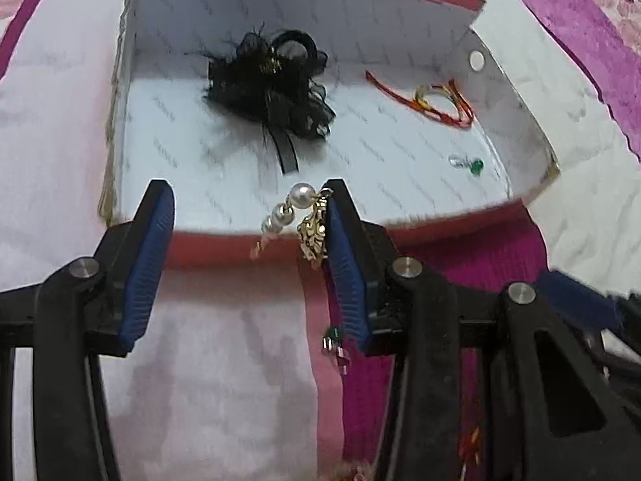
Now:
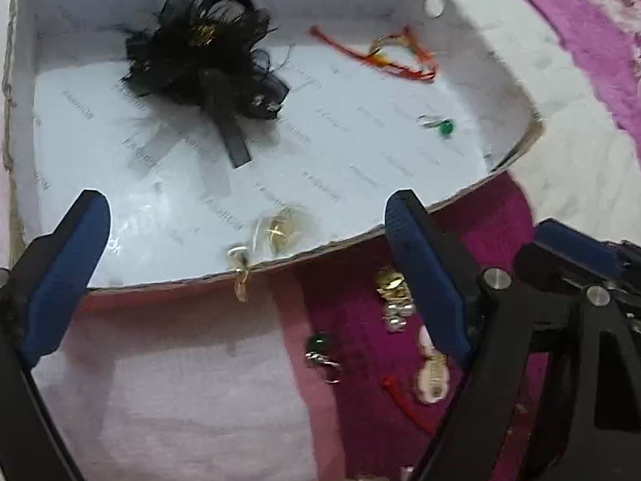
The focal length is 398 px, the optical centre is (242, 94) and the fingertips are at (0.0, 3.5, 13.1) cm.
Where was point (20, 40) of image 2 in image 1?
[124, 51]
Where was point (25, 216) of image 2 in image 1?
[117, 192]
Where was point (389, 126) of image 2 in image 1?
[421, 160]
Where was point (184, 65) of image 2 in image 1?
[253, 88]
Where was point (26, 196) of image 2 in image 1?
[118, 177]
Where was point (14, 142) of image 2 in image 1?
[114, 134]
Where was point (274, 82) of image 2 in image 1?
[325, 109]
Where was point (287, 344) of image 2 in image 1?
[308, 327]
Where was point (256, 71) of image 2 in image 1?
[312, 99]
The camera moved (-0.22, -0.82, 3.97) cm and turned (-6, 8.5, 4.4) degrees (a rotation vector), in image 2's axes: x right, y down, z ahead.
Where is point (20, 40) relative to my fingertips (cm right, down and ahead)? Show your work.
Match in image 1: (124, 51)
Lens distortion: too large to triangulate
Depth by eye: about 15.2 cm
Right of the camera: about -9.6 cm
Down from the camera: about -2.3 cm
From the fingertips = (right, down, depth) - fingertips = (-9.6, -2.3, 15.2) - (0.0, 3.5, 13.1) = (-9.6, -5.8, 2.1) cm
Between the fingers? no
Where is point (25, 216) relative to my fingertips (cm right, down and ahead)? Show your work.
Match in image 1: (117, 192)
Lens distortion: too large to triangulate
Depth by eye: about 11.2 cm
Right of the camera: about -7.1 cm
Down from the camera: about 4.0 cm
From the fingertips = (right, down, depth) - fingertips = (-7.1, 4.0, 11.2) - (0.0, 3.5, 13.1) = (-7.1, 0.5, -1.9) cm
Between the fingers? no
